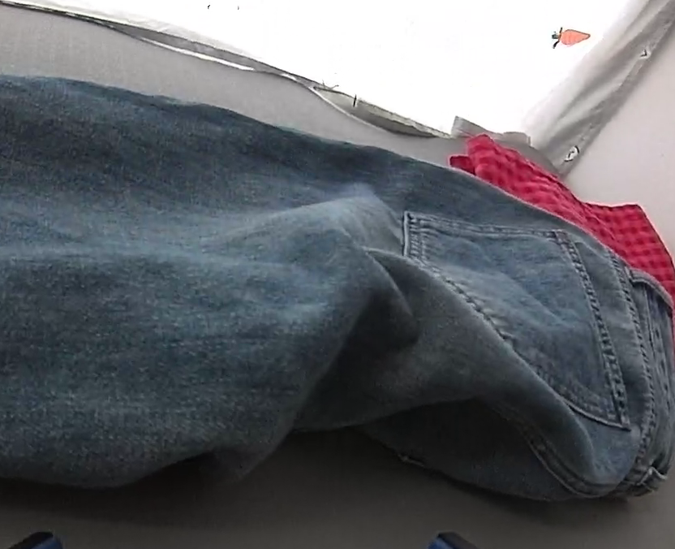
### Note to self: check how much farther the point at column 212, row 157 is from the camera than the point at column 287, row 306. (in mm)
98mm

### What's the depth of the point at column 552, row 344 in this frame? (in mm)
267mm

### I'd like the distance from the camera to the point at column 559, row 134. (in mm)
753mm

### Tell me the distance from the viewpoint to the point at column 571, row 91. (in mm)
733mm

### which is nearer, the point at column 328, row 389 or the point at column 404, row 433
the point at column 328, row 389

